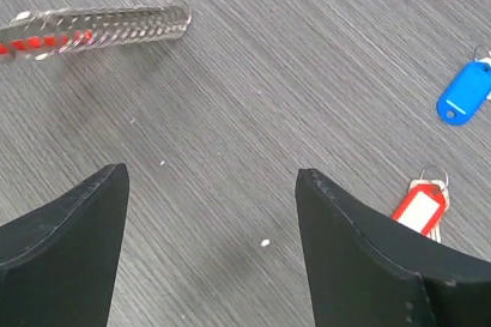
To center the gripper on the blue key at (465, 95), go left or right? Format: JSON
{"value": "right"}

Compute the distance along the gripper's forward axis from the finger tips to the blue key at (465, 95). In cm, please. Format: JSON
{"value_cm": 12.3}

